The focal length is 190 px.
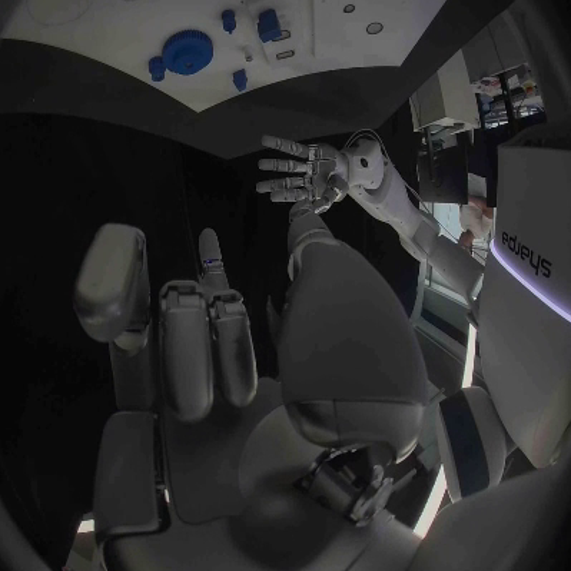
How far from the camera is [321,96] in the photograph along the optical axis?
1.107 ft

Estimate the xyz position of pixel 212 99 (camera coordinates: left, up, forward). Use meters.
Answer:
(0.125, 0.270, 0.264)

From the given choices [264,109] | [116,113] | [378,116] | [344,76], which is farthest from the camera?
[378,116]

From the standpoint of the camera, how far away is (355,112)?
1.420 ft

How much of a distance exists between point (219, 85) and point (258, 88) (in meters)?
0.076

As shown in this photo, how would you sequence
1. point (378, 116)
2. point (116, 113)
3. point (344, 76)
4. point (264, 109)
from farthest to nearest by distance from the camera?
1. point (378, 116)
2. point (264, 109)
3. point (344, 76)
4. point (116, 113)

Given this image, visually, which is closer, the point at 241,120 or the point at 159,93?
the point at 159,93

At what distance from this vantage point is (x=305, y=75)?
0.830 ft

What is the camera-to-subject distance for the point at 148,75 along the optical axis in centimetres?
14.1

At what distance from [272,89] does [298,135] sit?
33.0 cm

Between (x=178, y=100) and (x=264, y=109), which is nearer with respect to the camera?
(x=178, y=100)

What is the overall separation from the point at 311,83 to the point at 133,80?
30.4 centimetres

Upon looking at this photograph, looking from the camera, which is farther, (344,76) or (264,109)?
(264,109)

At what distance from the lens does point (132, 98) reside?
6.58 inches

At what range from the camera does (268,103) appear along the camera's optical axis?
0.339 m

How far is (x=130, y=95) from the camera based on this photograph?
160 mm

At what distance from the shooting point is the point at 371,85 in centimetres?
29.2

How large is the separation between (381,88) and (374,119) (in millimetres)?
214

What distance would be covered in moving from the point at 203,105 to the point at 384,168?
419 mm

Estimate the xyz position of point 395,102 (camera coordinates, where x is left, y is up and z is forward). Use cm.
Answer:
(-29.9, 36.6, 36.5)

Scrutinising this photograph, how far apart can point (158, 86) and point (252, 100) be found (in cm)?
19.5

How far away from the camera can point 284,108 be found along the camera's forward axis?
37.1 cm

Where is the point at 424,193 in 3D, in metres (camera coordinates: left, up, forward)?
(-1.276, 0.627, 1.426)
